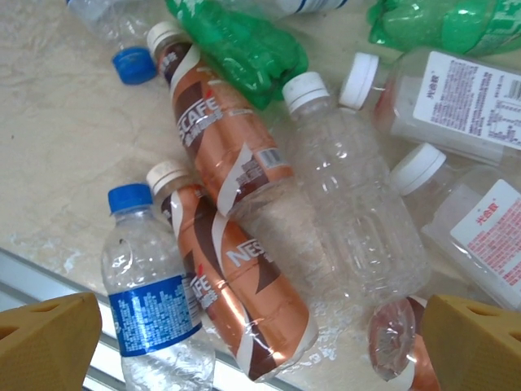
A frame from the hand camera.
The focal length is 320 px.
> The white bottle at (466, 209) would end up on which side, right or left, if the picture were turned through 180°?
left
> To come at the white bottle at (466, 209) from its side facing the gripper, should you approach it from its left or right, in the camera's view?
left
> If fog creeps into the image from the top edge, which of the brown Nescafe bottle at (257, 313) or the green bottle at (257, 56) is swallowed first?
the green bottle
